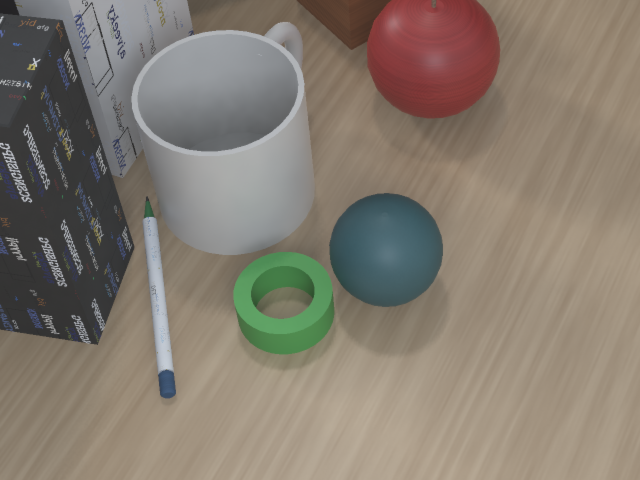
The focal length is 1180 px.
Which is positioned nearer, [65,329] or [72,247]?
[72,247]

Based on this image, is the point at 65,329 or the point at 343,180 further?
the point at 343,180

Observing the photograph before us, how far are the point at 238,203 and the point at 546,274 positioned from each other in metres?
0.163

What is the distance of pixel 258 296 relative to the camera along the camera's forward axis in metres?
0.606

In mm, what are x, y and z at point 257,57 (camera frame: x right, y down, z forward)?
(-33, -96, 623)

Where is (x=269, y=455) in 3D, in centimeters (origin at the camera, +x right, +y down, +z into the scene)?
(-2.4, 10.2, 55.7)

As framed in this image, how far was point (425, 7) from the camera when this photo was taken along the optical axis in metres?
0.634

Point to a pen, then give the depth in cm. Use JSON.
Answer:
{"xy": [158, 304], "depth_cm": 60.3}

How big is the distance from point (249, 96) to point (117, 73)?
0.074 metres

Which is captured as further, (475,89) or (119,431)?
(475,89)

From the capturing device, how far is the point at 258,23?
0.735 m

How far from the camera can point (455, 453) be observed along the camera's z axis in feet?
1.808

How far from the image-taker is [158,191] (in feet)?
2.024

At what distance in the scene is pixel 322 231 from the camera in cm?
63.4

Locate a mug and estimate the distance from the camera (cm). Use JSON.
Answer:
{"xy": [226, 113], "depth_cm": 66.2}

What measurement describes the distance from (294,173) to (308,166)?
0.019 m

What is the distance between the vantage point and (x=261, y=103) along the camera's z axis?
2.138 ft

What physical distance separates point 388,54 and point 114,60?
146mm

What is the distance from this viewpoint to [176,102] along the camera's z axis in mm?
638
